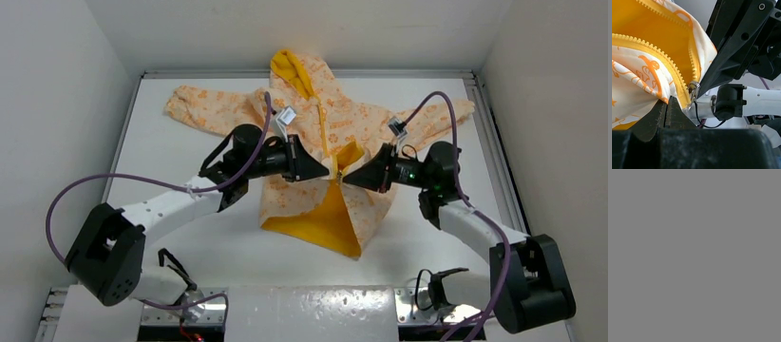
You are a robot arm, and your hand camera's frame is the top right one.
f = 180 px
Q: Straight-line distance, the spot at pixel (x=711, y=100) to the spot at pixel (x=721, y=42)?
A) 62.0 cm
B) 31.9 cm
C) 120.2 cm
A: B
Q: Camera-to-yellow zipper at (x=666, y=66) range?
A) 23.1 cm
B) 14.9 cm
A: B
Q: Based on this photo, what's the distance between the spot at pixel (x=720, y=113) and the yellow zipper at (x=666, y=66)?
A) 145.1 cm
B) 71.5 cm
C) 35.2 cm
D) 17.4 cm
A: C
